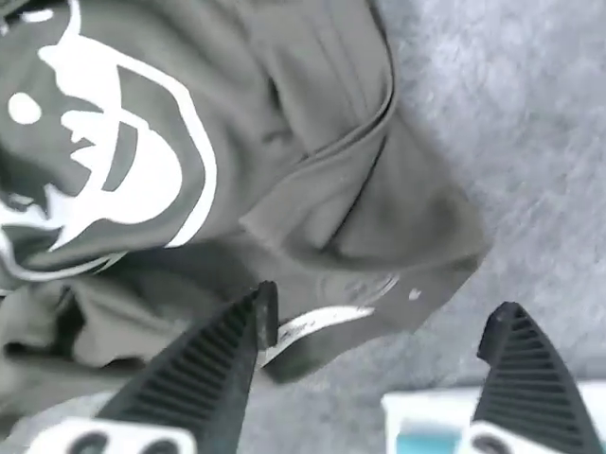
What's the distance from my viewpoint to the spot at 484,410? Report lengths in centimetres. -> Looking through the camera, the spot at 484,410 is about 8.3 cm away.
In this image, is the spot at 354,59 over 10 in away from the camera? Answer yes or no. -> no
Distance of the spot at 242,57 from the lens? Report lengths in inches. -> The estimated depth of the spot at 242,57 from the camera is 6.5 in.
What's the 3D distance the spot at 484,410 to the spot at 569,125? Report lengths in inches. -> The distance separating the spot at 484,410 and the spot at 569,125 is roughly 5.5 in.
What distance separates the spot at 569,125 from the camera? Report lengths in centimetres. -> Relative to the camera, the spot at 569,125 sits at a depth of 17.3 cm.
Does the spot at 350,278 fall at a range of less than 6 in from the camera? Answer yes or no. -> no
